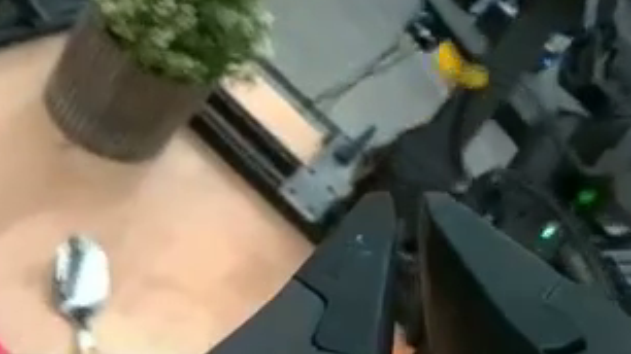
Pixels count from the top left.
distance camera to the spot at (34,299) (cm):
50.3
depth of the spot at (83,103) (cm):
59.7
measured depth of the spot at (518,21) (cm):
62.7
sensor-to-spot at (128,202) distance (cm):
61.6
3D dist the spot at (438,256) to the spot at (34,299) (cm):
47.3
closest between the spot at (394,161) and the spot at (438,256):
spot at (438,256)
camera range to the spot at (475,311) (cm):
7.7
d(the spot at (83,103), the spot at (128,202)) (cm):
9.7
